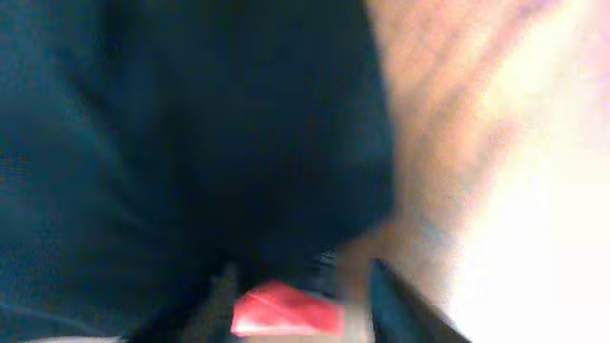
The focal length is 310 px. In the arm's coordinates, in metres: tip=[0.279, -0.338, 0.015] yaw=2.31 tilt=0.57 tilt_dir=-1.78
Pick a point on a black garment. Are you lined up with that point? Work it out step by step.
Black garment: at (195, 136)
Where the gripper would land: (321, 265)
Gap right in the image ~ -0.045 m
Gap up in the image ~ 0.048 m
Image right, in the arm's axes = (cos(yaw), sin(yaw)) = (cos(2.31), sin(2.31)) = (-0.674, 0.739)
Image up, in the arm's axes = (-sin(yaw), cos(yaw)) = (-0.739, -0.674)
Move = gap right * image right + gap up * image up = -0.045 * (-0.674, 0.739) + 0.048 * (-0.739, -0.674) = (-0.005, -0.066) m
Goal = tip + move = (0.279, -0.338) + (-0.005, -0.066) = (0.274, -0.404) m
Length of the move = sqrt((-0.005)**2 + (-0.066)**2) = 0.066 m
Lined up (within 0.02 m)? 0.066 >= 0.02, so no
